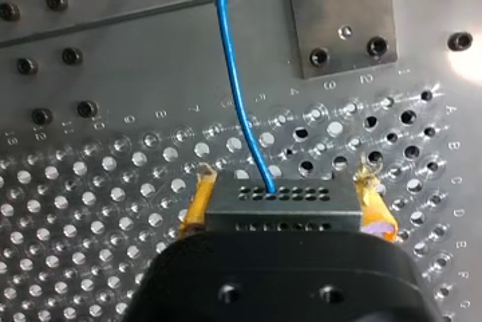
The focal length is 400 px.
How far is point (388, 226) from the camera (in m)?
0.122
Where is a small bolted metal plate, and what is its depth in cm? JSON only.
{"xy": [346, 31], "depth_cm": 21.2}
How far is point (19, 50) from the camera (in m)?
0.239
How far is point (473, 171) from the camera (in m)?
0.228
